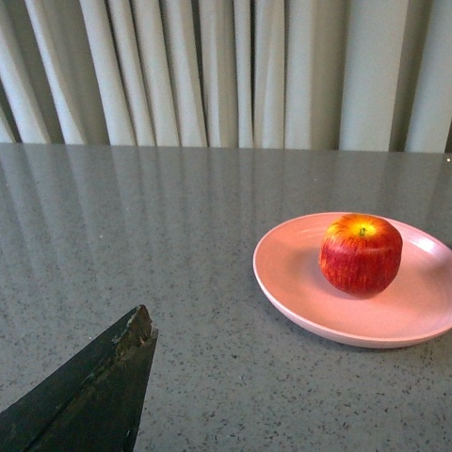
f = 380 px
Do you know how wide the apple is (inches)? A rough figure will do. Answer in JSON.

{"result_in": 3}

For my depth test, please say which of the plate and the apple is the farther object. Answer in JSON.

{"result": "plate"}

